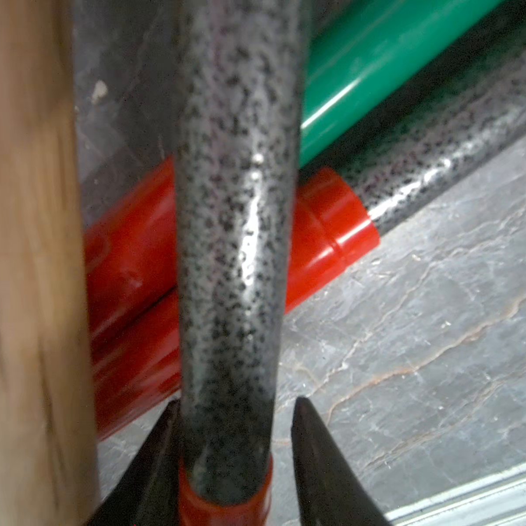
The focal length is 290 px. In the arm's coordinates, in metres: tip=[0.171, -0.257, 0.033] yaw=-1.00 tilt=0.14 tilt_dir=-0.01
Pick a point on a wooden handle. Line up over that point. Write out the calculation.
Wooden handle: at (5, 227)
Spot straight below the gripper: (232, 371)
Offset right in the picture ≈ -0.041 m
Offset up in the picture ≈ 0.067 m
Picture right, in the arm's axes = (cos(yaw), sin(yaw)) = (cos(-1.00), sin(-1.00)) = (0.540, -0.841)
Picture up, in the arm's axes = (-sin(yaw), cos(yaw)) = (0.841, 0.540)
Move = offset right × picture right + offset up × picture up = -0.041 × (0.540, -0.841) + 0.067 × (0.841, 0.540) = (0.034, 0.071) m
Goal = tip + move = (0.171, -0.257) + (0.034, 0.071) = (0.205, -0.186) m
Distance to move = √(0.034² + 0.071²) = 0.079 m
Lined up before the move (within 0.02 m)? 0.079 ≥ 0.02, so no
